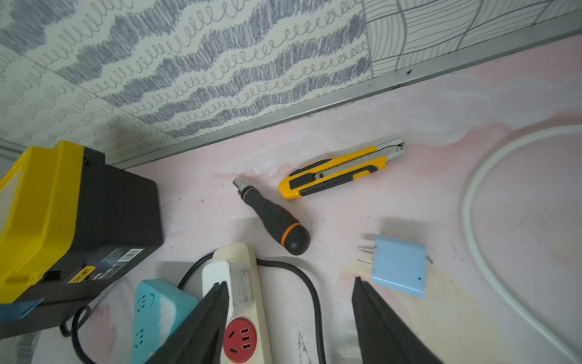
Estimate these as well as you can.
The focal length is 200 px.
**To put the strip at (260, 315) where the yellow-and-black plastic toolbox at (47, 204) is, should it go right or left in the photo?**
Left.

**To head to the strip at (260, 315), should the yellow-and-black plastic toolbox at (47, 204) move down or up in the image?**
Down.

